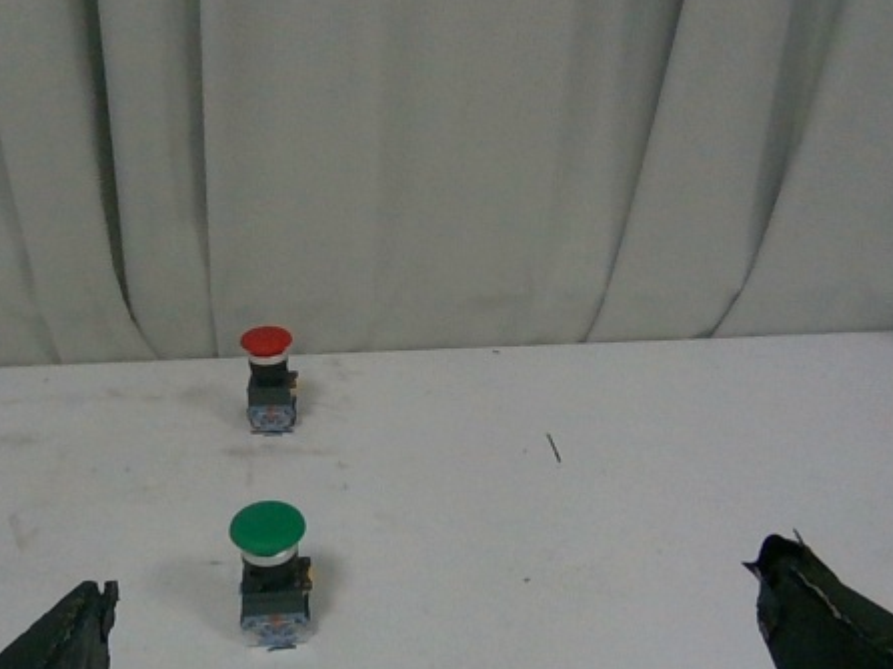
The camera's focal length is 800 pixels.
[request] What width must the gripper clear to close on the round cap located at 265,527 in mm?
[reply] around 36 millimeters
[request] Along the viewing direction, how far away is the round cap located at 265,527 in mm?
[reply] around 400 millimeters
